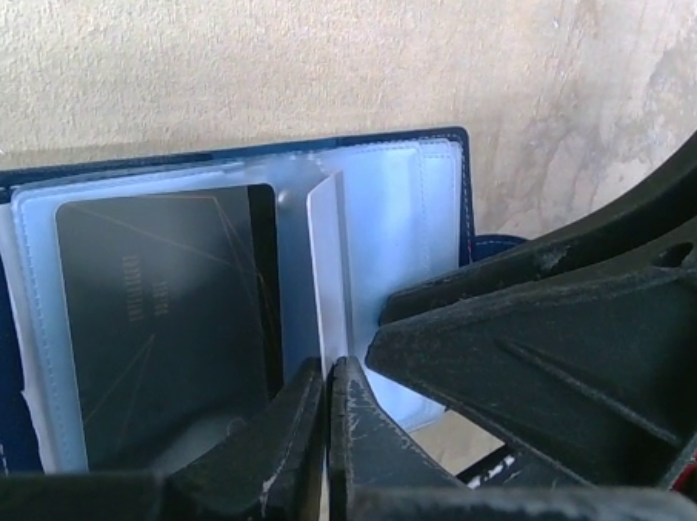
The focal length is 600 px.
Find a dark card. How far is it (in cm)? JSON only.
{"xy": [173, 294], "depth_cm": 14.0}
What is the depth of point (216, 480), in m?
0.073
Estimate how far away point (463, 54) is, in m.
0.208
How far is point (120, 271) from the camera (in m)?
0.130
